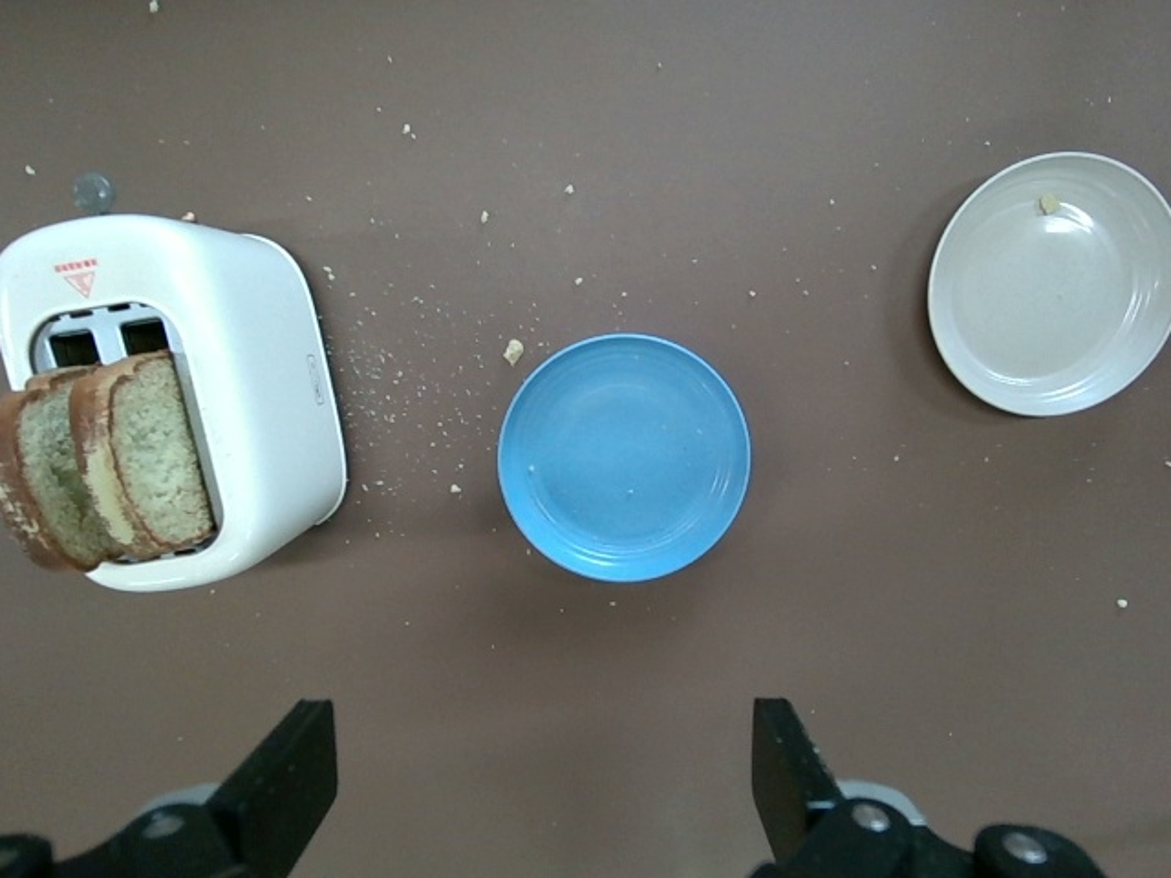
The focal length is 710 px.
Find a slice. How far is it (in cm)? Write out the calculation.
Location: (132, 430)
Edges: (114, 365), (161, 553)
Span in pixels = sqrt((161 - 114)^2 + (553 - 365)^2) = 194 px
Physical span ≈ 10.1 cm
Distance = focal length * physical span / span in pixels = 710 * 10.1 / 194 = 37.0 cm
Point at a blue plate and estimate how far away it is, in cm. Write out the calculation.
Location: (624, 438)
Edges: (498, 458), (749, 458)
Span in pixels = 749 - 498 = 251 px
Physical span ≈ 19.8 cm
Distance = focal length * physical span / span in pixels = 710 * 19.8 / 251 = 56.0 cm
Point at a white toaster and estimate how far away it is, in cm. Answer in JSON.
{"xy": [99, 288], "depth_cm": 39.4}
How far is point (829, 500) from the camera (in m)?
0.590
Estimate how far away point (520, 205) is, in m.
0.546
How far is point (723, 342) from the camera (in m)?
0.567
